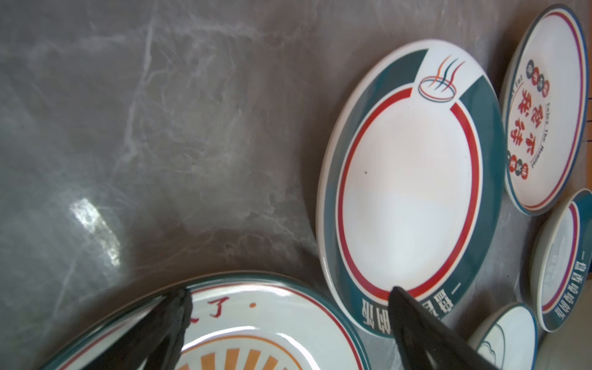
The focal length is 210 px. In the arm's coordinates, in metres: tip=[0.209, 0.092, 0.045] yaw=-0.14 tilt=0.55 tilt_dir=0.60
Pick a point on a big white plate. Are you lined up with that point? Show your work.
Big white plate: at (264, 322)
Spot straight below the gripper: (271, 278)
Gap right in the picture: about -0.004 m
Gap up in the picture: about -0.025 m
Picture right, in the arm's axes = (cos(yaw), sin(yaw)) = (cos(-0.14), sin(-0.14)) = (0.990, -0.140)
Picture up, in the arm's axes = (-sin(yaw), cos(yaw)) = (0.140, 0.990)
Move = gap right * picture right + gap up * picture up = -0.004 * (0.990, -0.140) + (-0.025) * (0.140, 0.990) = (-0.007, -0.024) m
Goal = tip + move = (0.209, 0.092) + (-0.007, -0.024) = (0.202, 0.068) m
Length of the move = sqrt((-0.007)^2 + (-0.024)^2) = 0.025 m
Lined up (within 0.02 m)? 0.025 >= 0.02, so no
